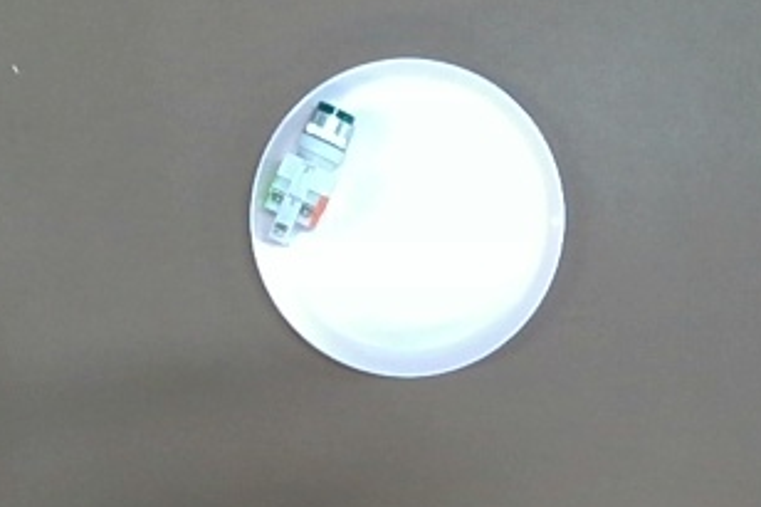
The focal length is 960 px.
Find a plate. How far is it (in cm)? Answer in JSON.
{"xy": [431, 258], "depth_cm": 58.1}
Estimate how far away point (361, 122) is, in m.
0.569
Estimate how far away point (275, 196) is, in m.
0.546
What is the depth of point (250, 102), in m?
0.569
